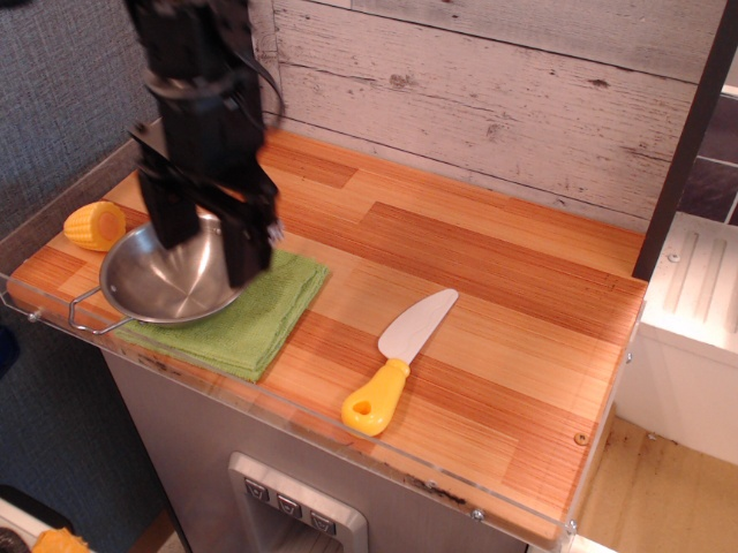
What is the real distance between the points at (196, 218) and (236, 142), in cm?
7.6
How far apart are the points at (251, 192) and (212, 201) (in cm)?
3.7
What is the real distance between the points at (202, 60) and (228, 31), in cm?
1.8
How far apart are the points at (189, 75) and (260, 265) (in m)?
0.111
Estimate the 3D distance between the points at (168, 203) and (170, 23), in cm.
11.4
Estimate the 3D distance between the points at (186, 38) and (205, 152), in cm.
5.6
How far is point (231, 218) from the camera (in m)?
0.347
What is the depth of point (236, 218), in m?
0.346
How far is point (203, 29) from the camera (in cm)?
30.8
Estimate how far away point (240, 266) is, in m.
0.364
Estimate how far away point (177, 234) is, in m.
0.407
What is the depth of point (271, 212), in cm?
34.8
